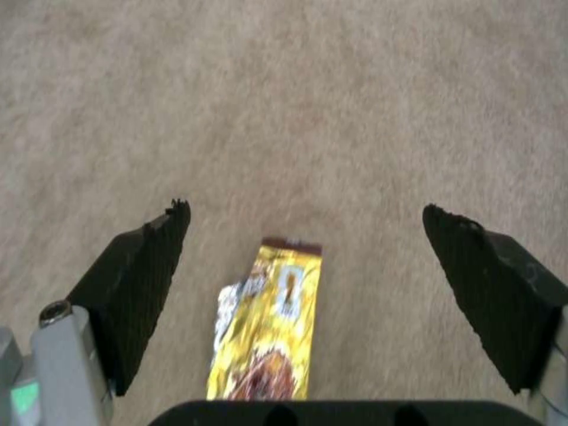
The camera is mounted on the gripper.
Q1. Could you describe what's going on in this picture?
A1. A gripper with two dark, textured fingers is spread open above a beige, carpet-like surface. Near the bottom, between the fingers, lies a shiny yellow packet with a brown top edge and some silvery material beside it. The rest of the surface is bare.

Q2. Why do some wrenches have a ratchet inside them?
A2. A ratchet lets you keep turning a bolt by swinging the handle back and forth without lifting the tool off.

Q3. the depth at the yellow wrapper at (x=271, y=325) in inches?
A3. 8.6 inches

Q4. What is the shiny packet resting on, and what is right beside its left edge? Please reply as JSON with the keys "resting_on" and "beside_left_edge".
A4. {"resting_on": "beige carpet-like surface", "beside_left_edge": "crinkled silvery material"}

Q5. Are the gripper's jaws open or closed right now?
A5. Wide open

